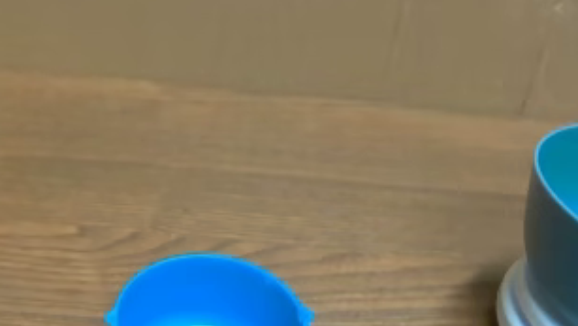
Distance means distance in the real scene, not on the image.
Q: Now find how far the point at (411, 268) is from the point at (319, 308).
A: 78 mm
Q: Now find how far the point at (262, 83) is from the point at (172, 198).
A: 221 mm
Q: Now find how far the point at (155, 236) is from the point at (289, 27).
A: 281 mm
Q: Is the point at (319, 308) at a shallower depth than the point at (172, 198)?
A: yes
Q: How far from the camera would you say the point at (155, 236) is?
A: 388 mm
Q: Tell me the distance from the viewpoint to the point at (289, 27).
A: 590 mm
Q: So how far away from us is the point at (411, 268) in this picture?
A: 403 mm
